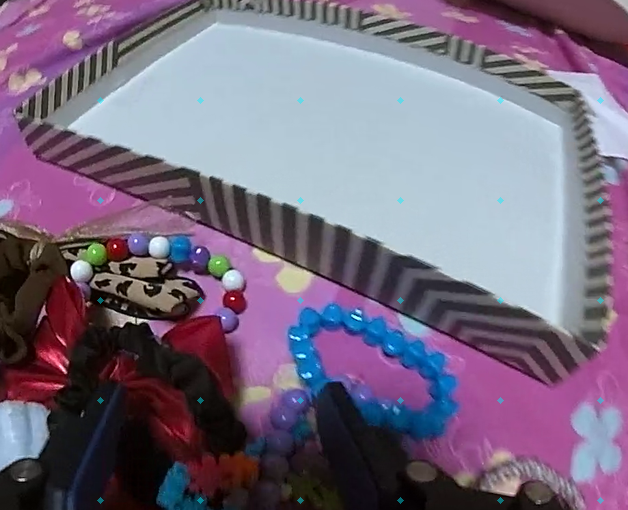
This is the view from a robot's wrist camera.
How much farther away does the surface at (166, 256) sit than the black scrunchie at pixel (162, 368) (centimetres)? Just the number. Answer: 5.0
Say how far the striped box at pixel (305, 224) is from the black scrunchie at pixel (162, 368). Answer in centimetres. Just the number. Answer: 7.4
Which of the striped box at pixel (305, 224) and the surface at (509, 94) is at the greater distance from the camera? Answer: surface at (509, 94)
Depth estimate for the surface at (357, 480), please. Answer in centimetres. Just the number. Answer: 8.4
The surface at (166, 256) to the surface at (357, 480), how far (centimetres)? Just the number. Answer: 12.3
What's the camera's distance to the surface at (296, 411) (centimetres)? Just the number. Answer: 13.8
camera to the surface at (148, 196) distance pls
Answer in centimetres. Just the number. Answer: 19.8
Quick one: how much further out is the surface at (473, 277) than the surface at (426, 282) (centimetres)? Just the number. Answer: 3.9
